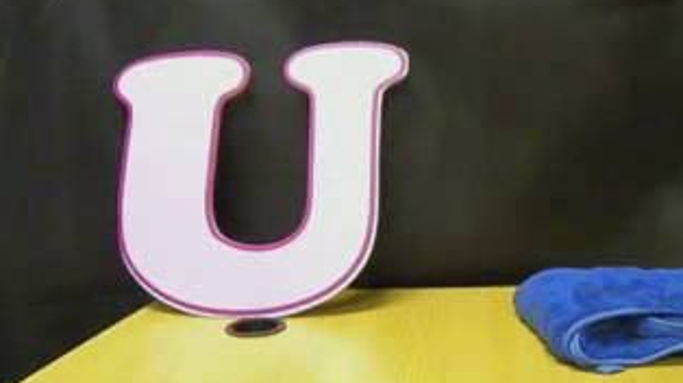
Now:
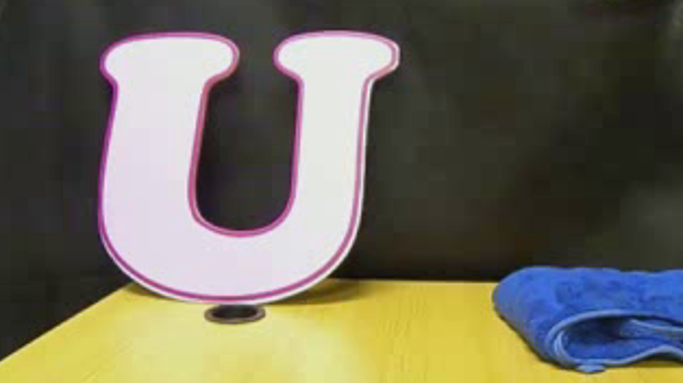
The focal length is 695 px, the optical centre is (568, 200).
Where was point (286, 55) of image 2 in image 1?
[295, 68]
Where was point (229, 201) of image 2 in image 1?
[246, 216]
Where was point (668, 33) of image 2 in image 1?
[679, 26]
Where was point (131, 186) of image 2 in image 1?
[148, 204]
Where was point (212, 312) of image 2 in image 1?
[233, 326]
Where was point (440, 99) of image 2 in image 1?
[453, 104]
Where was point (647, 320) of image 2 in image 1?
[666, 318]
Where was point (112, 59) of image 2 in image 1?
[124, 81]
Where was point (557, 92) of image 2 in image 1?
[570, 91]
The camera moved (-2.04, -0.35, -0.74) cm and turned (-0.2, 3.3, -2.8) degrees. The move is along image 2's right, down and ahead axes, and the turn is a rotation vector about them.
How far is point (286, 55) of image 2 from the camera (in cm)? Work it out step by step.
In image 1: (295, 68)
Lens distortion: too large to triangulate
Depth by eye ≈ 60.9 cm
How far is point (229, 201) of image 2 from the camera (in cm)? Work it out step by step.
In image 1: (246, 216)
Lens distortion: too large to triangulate
Depth by eye ≈ 62.3 cm
